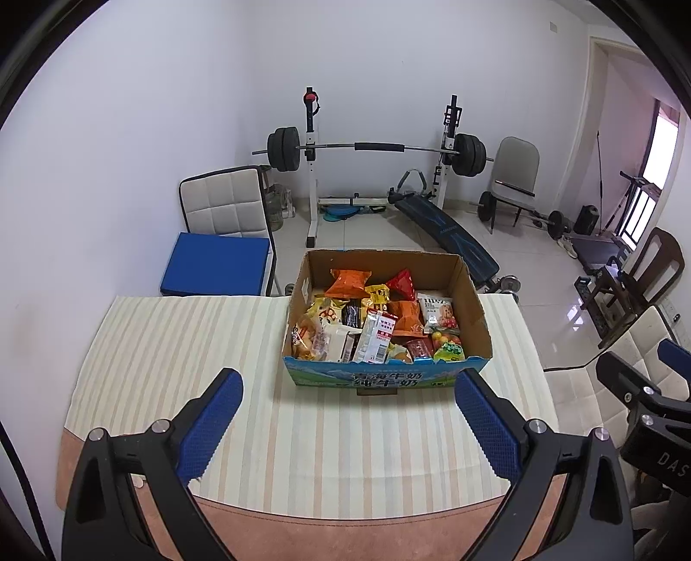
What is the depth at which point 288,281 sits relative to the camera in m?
1.65

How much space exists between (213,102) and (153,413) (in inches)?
57.46

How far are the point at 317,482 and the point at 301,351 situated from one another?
0.22 m

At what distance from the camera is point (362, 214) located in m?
2.18

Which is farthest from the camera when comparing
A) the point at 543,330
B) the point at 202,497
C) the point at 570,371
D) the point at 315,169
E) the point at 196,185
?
the point at 315,169

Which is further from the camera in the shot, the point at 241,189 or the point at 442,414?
the point at 241,189

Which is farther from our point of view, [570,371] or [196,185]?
[196,185]

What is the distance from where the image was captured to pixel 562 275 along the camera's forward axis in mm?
1681

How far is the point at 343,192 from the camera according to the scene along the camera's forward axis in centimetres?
211.4

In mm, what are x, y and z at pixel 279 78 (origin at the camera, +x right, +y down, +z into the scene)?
(-499, -1537, 1404)

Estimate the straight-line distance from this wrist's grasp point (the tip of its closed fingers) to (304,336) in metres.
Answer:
0.32

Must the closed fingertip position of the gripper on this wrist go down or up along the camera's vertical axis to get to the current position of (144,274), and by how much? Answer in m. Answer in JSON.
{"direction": "up", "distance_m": 0.098}

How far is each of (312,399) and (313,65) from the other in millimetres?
2017

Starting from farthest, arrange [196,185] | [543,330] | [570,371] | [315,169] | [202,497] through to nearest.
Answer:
[315,169] → [543,330] → [196,185] → [570,371] → [202,497]

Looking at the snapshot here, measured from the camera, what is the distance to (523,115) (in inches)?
58.77

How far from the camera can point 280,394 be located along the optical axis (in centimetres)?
44.8

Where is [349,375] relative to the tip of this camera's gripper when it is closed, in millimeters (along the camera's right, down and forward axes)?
(1, 97, 274)

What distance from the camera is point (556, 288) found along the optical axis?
1582mm

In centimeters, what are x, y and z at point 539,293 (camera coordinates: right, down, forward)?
(138.2, 1.2, 156.3)

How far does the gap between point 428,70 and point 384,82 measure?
1.146 ft

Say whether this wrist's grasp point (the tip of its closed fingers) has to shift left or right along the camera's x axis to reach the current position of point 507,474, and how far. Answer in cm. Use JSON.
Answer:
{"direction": "right", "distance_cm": 5.2}

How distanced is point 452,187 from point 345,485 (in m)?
2.38

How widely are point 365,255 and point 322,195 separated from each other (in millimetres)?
1774

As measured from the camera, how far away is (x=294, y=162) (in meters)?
1.57

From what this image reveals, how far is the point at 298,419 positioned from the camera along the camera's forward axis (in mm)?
416

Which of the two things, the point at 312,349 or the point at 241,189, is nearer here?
the point at 312,349

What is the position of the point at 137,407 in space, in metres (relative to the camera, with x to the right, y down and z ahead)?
(-0.455, 0.250, 0.393)
